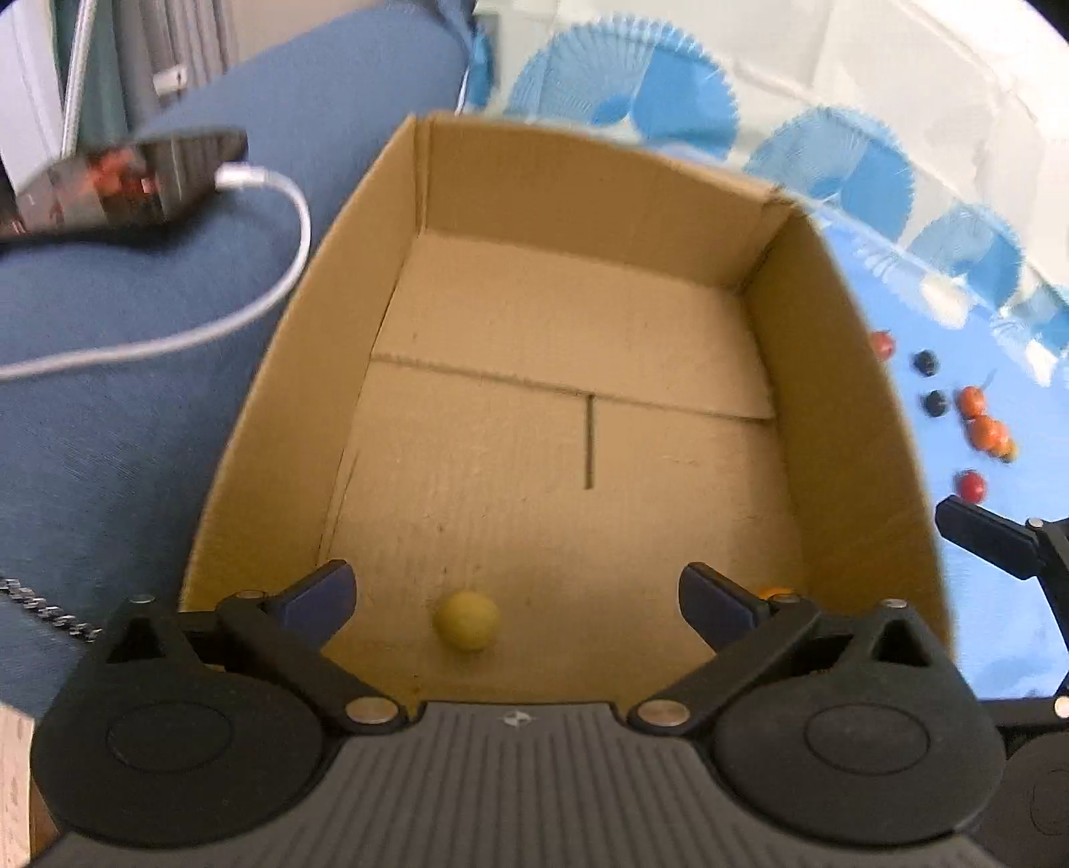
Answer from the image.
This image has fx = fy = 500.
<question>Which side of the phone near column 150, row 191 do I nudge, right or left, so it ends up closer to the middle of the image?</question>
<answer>left</answer>
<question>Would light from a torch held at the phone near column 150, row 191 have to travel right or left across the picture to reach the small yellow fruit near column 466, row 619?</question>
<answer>right</answer>
